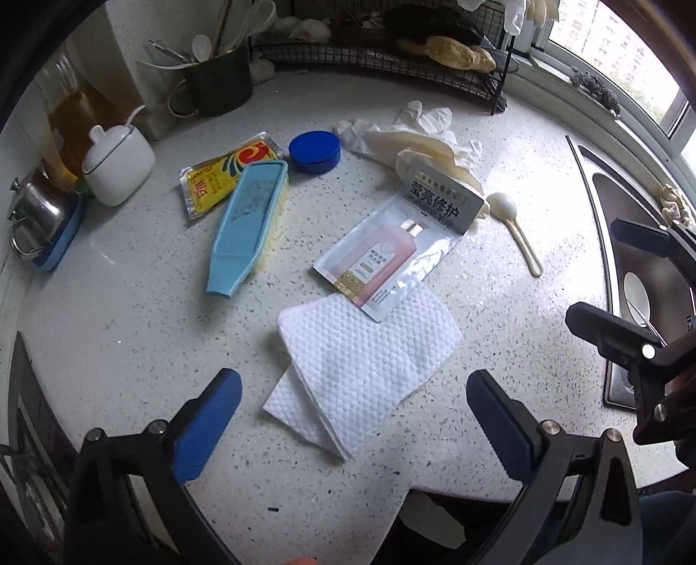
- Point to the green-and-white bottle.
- I'd need a view that shows the green-and-white bottle, and this one doesn't.
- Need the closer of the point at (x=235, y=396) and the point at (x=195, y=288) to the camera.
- the point at (x=235, y=396)
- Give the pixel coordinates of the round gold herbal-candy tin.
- I can't find the round gold herbal-candy tin in this picture.
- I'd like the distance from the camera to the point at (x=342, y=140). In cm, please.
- around 22.6 cm
